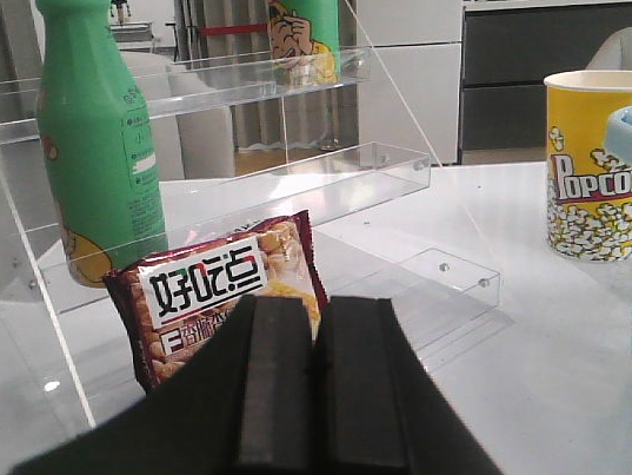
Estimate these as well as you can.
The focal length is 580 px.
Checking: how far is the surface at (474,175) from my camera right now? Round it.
Roughly 34 inches from the viewpoint.
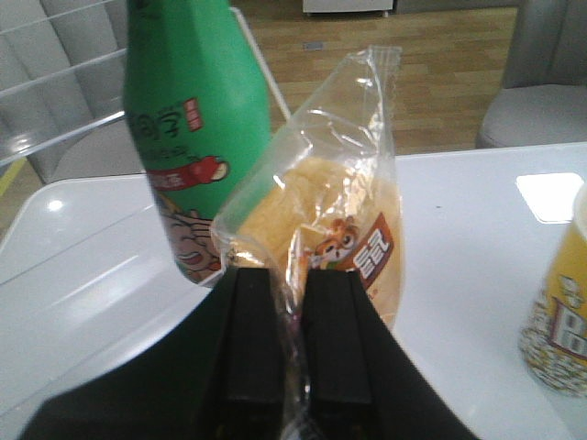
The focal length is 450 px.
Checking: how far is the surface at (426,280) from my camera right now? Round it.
Roughly 20 inches from the viewpoint.
